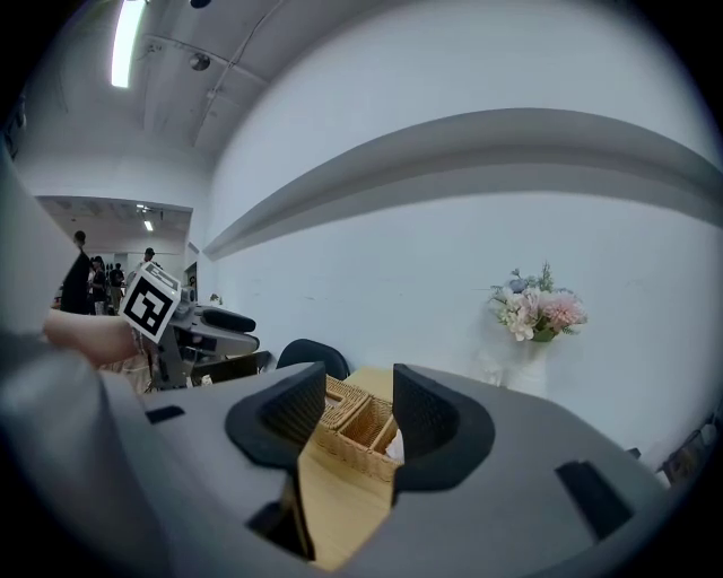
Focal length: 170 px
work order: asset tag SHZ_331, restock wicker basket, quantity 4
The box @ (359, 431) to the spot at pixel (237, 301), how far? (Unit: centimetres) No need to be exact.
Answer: A string stretched from the box @ (359, 431) to the spot at pixel (237, 301) would measure 160 cm.
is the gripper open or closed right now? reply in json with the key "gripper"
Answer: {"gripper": "open"}
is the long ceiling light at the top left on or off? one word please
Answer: on
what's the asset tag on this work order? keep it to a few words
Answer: SHZ_331
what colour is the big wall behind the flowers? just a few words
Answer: plain white
